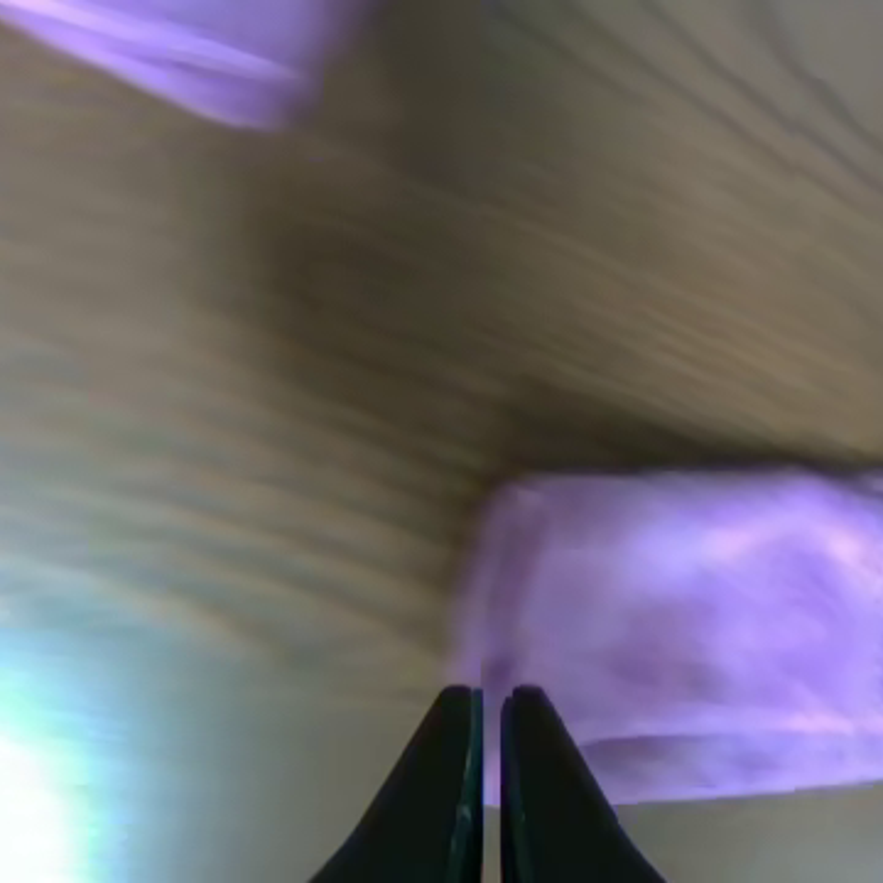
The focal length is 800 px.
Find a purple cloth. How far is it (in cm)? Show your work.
Pixel: (783, 629)
Endpoints: (858, 780), (881, 476)
Size in pixels = sqrt((881 - 858)^2 + (780 - 476)^2) = 305 px
Real size: about 11.0 cm
Distance = focal length * real size / size in pixels = 800 * 11.0 / 305 = 28.9 cm
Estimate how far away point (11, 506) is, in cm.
19.4
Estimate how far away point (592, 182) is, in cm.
24.7
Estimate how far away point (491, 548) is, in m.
0.24
